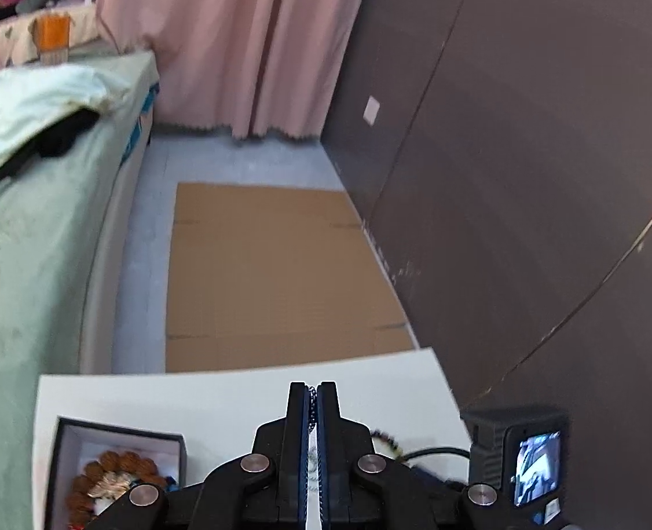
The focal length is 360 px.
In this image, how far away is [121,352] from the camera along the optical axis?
71.4 cm

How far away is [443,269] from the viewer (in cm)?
88.2

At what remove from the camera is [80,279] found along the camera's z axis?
42.7cm

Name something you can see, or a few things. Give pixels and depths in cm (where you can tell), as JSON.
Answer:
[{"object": "dark wall panel", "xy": [568, 187], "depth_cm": 53.7}, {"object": "table", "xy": [191, 395], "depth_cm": 29.1}, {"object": "brown bead bracelet", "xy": [116, 468]}]

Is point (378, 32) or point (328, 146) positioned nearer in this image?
point (378, 32)

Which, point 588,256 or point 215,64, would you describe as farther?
point 215,64

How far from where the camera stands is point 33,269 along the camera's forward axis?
1.093ft

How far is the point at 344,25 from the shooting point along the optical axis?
4.023ft

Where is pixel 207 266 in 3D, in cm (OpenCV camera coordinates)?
(-33.4, 0.0, 96.8)

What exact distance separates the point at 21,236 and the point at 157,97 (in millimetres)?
1143

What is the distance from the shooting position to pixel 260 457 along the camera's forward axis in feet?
0.233

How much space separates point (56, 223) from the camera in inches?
15.59

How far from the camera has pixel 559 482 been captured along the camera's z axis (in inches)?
6.38

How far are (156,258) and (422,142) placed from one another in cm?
82.2

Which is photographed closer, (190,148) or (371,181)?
(371,181)

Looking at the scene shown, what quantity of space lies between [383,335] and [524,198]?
0.521m

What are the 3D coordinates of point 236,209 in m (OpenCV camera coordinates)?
(-0.299, -0.189, 1.171)

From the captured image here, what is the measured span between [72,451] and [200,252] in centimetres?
83.4
